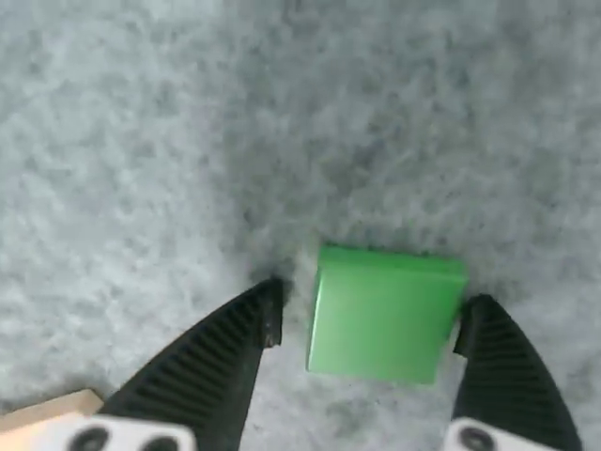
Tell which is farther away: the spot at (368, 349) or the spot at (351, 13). The spot at (368, 349) is deeper.
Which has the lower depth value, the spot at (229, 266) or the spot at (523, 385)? The spot at (523, 385), by the look of it.
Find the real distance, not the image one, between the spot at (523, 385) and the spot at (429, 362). The distance is about 3.2 centimetres.
